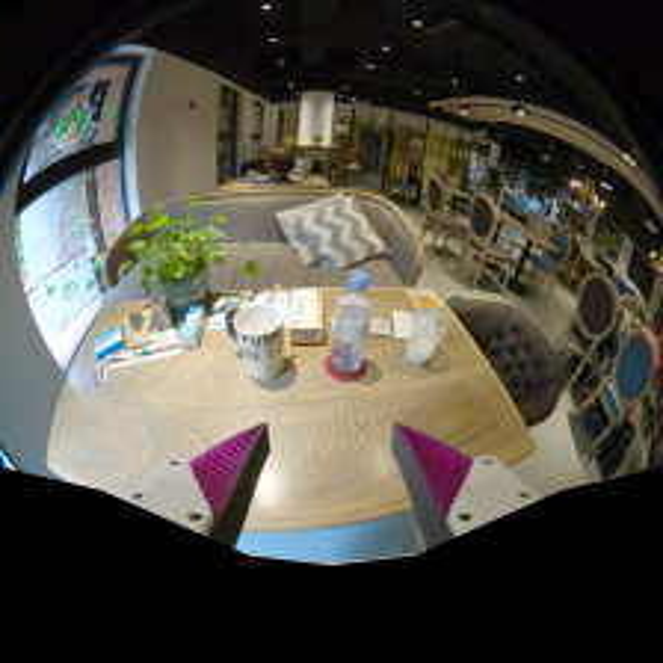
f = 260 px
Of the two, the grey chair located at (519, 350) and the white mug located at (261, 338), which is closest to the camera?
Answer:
The white mug.
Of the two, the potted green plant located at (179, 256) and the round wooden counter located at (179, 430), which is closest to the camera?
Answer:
The round wooden counter.
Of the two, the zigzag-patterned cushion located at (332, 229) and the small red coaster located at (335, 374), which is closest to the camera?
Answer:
The small red coaster.
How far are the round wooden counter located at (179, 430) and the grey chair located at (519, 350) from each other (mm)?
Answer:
About 1113 millimeters.
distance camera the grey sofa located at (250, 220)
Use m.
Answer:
About 1.421 meters.
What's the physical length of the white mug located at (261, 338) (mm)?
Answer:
About 144 millimeters.
